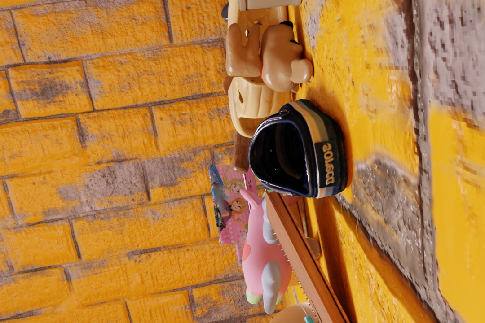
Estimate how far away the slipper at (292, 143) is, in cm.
49.1
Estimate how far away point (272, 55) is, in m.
0.49
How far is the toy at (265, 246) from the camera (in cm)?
76.2
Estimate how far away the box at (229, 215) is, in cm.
90.2
